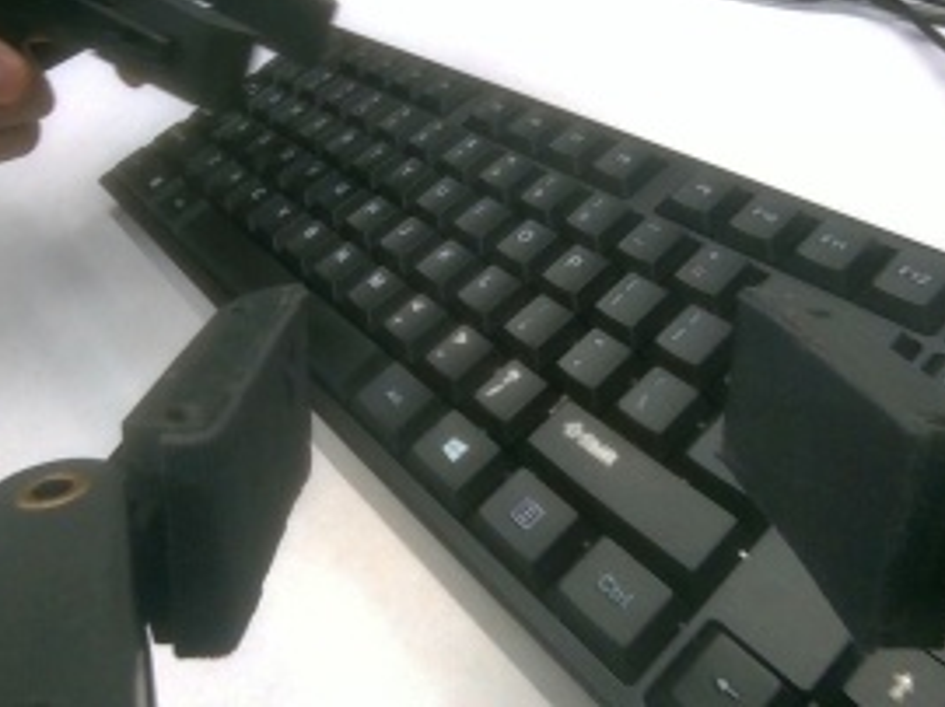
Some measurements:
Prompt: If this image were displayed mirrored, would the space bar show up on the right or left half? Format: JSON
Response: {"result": "left"}

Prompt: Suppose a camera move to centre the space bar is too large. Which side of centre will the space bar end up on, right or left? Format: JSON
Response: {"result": "left"}

